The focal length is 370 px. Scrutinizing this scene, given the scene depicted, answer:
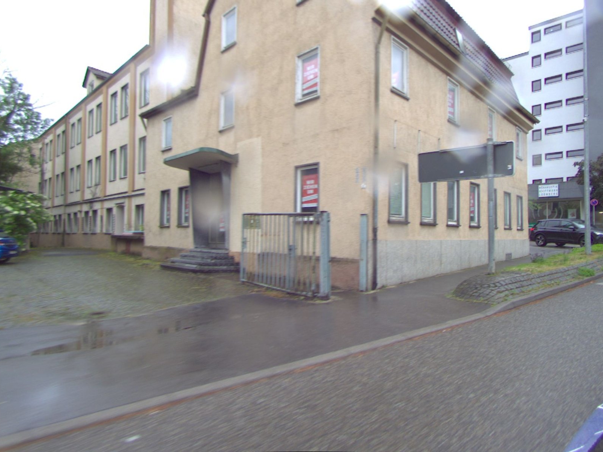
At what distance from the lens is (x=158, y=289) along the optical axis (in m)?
8.92

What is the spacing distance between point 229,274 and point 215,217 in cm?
355

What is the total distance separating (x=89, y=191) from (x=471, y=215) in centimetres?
2665

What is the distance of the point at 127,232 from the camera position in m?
20.2

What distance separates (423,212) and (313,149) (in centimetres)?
349

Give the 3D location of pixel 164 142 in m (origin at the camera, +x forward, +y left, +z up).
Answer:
(16.37, 5.94, 3.50)

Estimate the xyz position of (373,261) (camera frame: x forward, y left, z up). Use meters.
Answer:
(8.55, -1.65, -0.78)

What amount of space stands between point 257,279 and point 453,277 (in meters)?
5.36

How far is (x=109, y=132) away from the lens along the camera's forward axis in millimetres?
25131

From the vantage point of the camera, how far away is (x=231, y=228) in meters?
12.5

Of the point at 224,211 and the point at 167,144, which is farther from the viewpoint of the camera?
the point at 167,144

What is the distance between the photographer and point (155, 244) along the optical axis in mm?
16623

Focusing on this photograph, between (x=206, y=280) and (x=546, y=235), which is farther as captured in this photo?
(x=546, y=235)

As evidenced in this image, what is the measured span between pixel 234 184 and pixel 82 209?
21853 mm

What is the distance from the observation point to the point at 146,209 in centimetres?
1742

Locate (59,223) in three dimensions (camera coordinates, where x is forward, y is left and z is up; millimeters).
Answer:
(34226, 21785, 218)

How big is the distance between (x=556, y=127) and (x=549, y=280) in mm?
42229

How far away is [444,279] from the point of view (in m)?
9.84

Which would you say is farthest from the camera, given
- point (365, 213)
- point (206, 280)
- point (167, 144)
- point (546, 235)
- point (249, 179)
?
point (546, 235)

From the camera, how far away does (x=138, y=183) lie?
21.5m

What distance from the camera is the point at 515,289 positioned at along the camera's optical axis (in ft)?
23.8

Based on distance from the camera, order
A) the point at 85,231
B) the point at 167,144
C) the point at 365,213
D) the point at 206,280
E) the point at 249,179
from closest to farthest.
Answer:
1. the point at 365,213
2. the point at 206,280
3. the point at 249,179
4. the point at 167,144
5. the point at 85,231

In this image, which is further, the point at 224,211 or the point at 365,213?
the point at 224,211
